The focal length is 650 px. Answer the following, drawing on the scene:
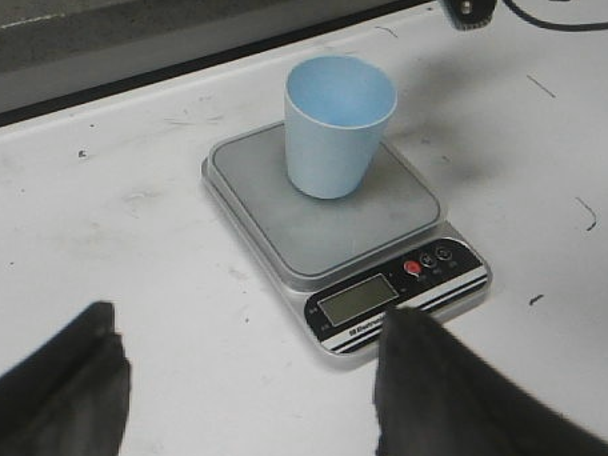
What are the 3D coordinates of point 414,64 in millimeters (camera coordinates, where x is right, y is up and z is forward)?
(111, 165, 665)

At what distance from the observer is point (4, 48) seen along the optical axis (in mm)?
491

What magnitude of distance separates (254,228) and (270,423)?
5.17 inches

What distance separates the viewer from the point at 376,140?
44.2 cm

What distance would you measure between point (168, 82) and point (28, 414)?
56.1 centimetres

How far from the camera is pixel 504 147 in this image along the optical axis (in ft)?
1.96

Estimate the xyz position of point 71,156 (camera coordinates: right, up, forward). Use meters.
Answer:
(-0.193, 0.059, 0.532)

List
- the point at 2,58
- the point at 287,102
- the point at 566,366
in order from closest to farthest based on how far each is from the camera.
1. the point at 287,102
2. the point at 566,366
3. the point at 2,58

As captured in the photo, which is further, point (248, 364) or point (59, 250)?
point (59, 250)

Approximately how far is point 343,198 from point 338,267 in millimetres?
62

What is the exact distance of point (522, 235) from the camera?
0.53m

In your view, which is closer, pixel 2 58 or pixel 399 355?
pixel 399 355

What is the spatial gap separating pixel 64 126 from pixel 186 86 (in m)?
0.12

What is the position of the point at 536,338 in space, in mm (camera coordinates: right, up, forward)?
(161, -76, 472)

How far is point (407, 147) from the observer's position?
584 mm

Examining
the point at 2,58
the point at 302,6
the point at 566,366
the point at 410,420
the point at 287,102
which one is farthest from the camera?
the point at 302,6

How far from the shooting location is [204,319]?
17.65 inches

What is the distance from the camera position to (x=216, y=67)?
2.059 ft

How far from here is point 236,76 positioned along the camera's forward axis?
24.52 inches

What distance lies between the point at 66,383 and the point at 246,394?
13.45 inches

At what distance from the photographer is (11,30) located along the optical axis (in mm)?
483

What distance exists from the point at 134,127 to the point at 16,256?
158mm
